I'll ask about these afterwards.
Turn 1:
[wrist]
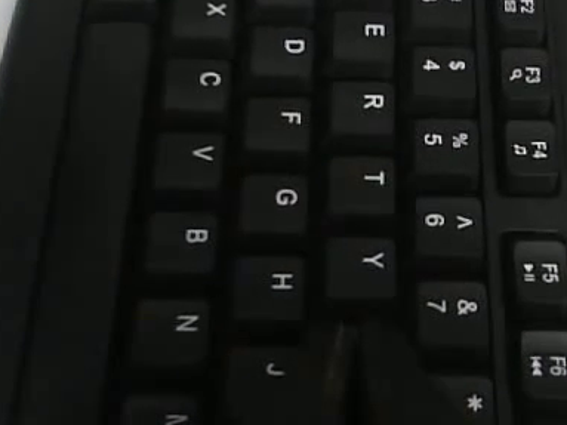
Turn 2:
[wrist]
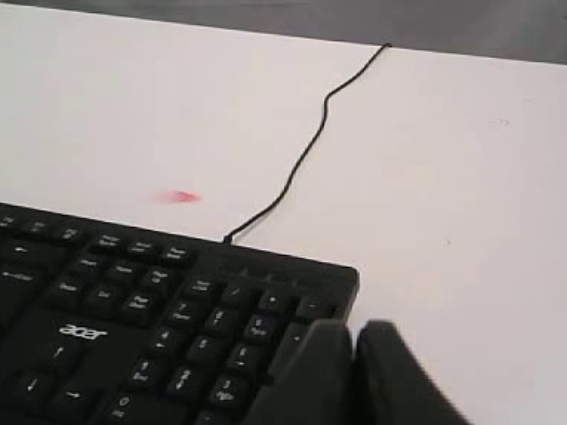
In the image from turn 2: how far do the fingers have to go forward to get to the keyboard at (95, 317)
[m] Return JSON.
{"result_m": 0.204}
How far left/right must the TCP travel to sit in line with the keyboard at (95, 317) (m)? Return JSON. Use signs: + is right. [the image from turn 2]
{"right_m": -0.116}
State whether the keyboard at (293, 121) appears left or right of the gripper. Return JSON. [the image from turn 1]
{"result": "left"}
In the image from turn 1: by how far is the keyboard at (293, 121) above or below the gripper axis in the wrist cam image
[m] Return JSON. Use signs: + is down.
{"down_m": -0.034}
